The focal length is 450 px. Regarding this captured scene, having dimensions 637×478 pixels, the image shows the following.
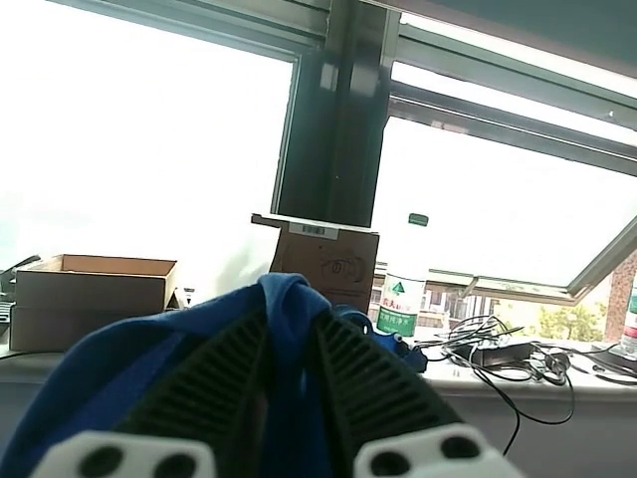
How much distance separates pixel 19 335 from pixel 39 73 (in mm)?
456

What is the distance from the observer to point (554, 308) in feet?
3.862

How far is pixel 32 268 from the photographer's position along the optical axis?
532 millimetres

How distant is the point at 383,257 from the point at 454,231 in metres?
0.315

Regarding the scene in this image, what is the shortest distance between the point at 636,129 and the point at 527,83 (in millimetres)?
305

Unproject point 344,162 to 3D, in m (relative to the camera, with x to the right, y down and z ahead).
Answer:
(0.055, -0.122, 0.792)

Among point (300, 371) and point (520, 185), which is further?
point (520, 185)

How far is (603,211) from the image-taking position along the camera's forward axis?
1112 mm

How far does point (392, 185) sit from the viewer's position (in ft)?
3.215

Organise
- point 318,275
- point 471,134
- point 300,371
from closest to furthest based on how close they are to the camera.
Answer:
point 300,371
point 318,275
point 471,134

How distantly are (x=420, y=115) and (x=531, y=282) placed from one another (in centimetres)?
52.4

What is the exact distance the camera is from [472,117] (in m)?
0.960

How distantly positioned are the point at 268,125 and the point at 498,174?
1.787 feet

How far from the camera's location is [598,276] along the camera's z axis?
1.143 metres

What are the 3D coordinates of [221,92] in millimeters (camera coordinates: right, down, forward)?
(-166, -253, 817)

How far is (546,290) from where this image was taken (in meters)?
1.139

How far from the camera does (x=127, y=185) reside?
0.805 metres

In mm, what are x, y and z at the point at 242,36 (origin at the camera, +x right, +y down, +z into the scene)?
(-121, -334, 772)

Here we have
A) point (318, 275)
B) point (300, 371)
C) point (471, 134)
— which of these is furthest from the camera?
point (471, 134)

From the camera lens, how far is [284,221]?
0.650 m

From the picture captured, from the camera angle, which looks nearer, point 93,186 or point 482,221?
point 93,186

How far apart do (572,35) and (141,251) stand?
74.1 centimetres
